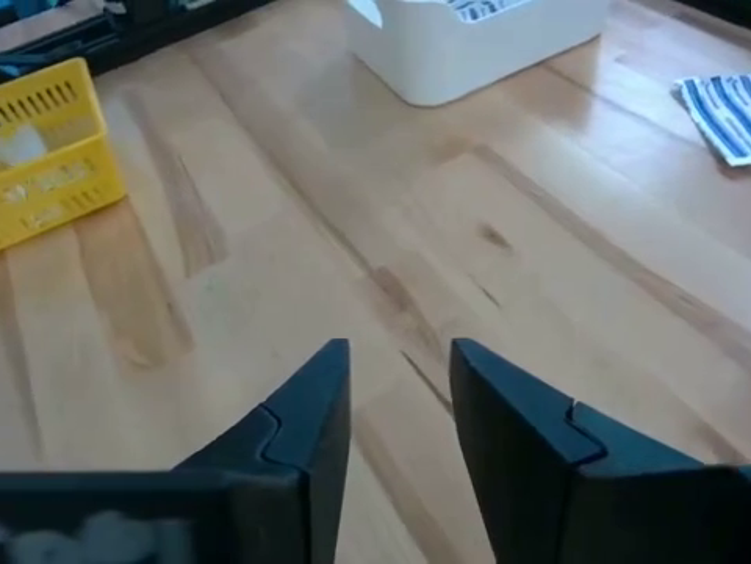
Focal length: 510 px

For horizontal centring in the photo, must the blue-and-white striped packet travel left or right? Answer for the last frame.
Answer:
left
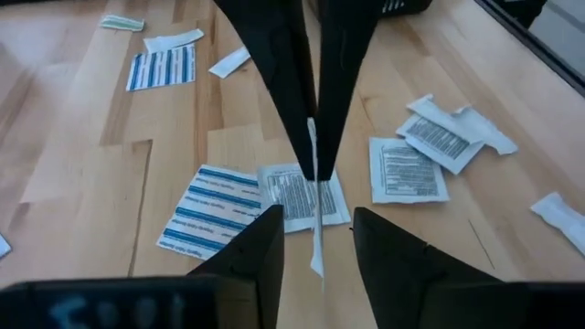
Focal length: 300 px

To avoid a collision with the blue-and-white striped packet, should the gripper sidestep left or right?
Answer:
right
